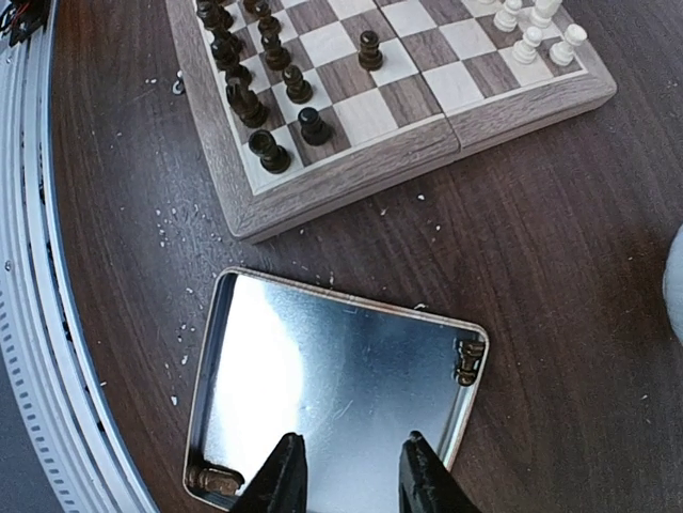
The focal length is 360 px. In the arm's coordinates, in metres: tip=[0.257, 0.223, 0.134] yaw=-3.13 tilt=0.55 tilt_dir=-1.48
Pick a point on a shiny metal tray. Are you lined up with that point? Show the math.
Shiny metal tray: at (345, 371)
Spot straight below the gripper: (362, 371)
Error right in the image ≈ -0.010 m
Error up in the image ≈ 0.000 m
Image right, in the arm's axes = (cos(yaw), sin(yaw)) = (cos(-3.13), sin(-3.13)) = (-1.000, -0.012)
Image up, in the arm's axes = (-sin(yaw), cos(yaw)) = (0.012, -1.000)
Move = error right × image right + error up × image up = -0.010 × (-1.000, -0.012) + 0.000 × (0.012, -1.000) = (0.010, 0.000) m
Goal = tip + move = (0.257, 0.223) + (0.010, 0.000) = (0.267, 0.223) m
Distance to move = √(0.010² + 0.000²) = 0.010 m
Lined up (within 0.02 m)? 0.010 < 0.02, so yes
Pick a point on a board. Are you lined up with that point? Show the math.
Board: at (449, 96)
Spot straight below the gripper: (362, 371)
Error right in the image ≈ 0.059 m
Error up in the image ≈ 0.161 m
Image right, in the arm's axes = (cos(yaw), sin(yaw)) = (cos(-3.13), sin(-3.13)) = (-1.000, -0.012)
Image up, in the arm's axes = (-sin(yaw), cos(yaw)) = (0.012, -1.000)
Move = error right × image right + error up × image up = 0.059 × (-1.000, -0.012) + 0.161 × (0.012, -1.000) = (-0.057, -0.162) m
Goal = tip + move = (0.257, 0.223) + (-0.057, -0.162) = (0.200, 0.061) m
Distance to move = √((-0.057)² + (-0.162)²) = 0.172 m
Lined up (within 0.02 m)? 0.172 ≥ 0.02, so no
